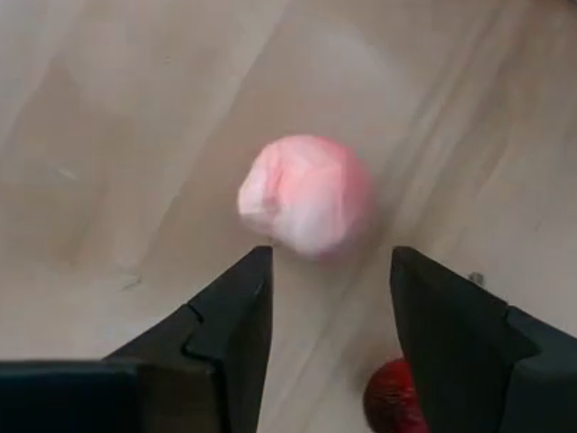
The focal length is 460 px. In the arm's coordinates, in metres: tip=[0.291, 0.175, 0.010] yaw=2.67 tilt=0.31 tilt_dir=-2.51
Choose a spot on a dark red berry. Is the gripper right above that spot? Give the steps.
Dark red berry: at (399, 401)
Going straight down, the gripper lands at: (325, 254)
Gap right in the picture ~ 0.019 m
Gap up in the picture ~ -0.040 m
Picture right, in the arm's axes = (cos(yaw), sin(yaw)) = (cos(2.67), sin(2.67)) = (-0.891, 0.454)
Picture up, in the arm's axes = (-sin(yaw), cos(yaw)) = (-0.454, -0.891)
Move = gap right * picture right + gap up * picture up = 0.019 * (-0.891, 0.454) + (-0.040) * (-0.454, -0.891) = (0.001, 0.044) m
New position = tip + move = (0.291, 0.175) + (0.001, 0.044) = (0.292, 0.219) m
Length of the move = sqrt(0.001**2 + 0.044**2) = 0.044 m
Lined up (within 0.02 m)? 0.044 >= 0.02, so no
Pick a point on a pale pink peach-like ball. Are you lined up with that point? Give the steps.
Pale pink peach-like ball: at (306, 197)
Going straight down, the gripper lands at: (325, 254)
Gap right in the picture ~ -0.005 m
Gap up in the picture ~ 0.017 m
Picture right, in the arm's axes = (cos(yaw), sin(yaw)) = (cos(2.67), sin(2.67)) = (-0.891, 0.454)
Picture up, in the arm's axes = (-sin(yaw), cos(yaw)) = (-0.454, -0.891)
Move = gap right * picture right + gap up * picture up = -0.005 * (-0.891, 0.454) + 0.017 * (-0.454, -0.891) = (-0.003, -0.017) m
New position = tip + move = (0.291, 0.175) + (-0.003, -0.017) = (0.288, 0.158) m
Length of the move = sqrt((-0.003)**2 + (-0.017)**2) = 0.017 m
Lined up (within 0.02 m)? 0.017 < 0.02, so yes
